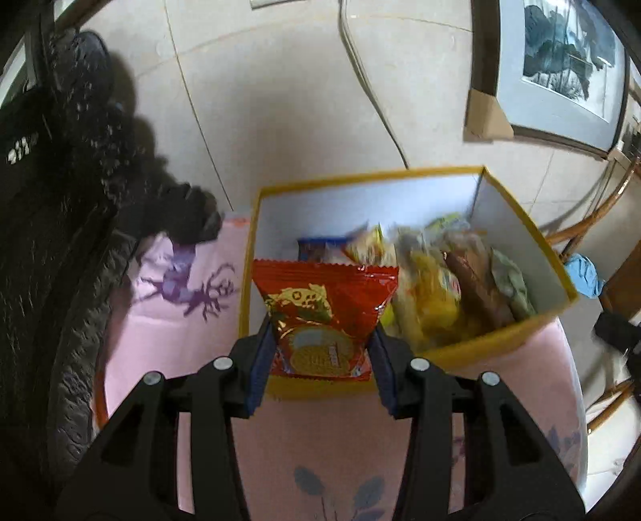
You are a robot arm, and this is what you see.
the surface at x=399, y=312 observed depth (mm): 232
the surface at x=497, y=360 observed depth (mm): 221
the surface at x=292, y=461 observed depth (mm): 188
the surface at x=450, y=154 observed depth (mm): 406
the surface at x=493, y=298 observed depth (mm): 217
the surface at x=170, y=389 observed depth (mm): 65
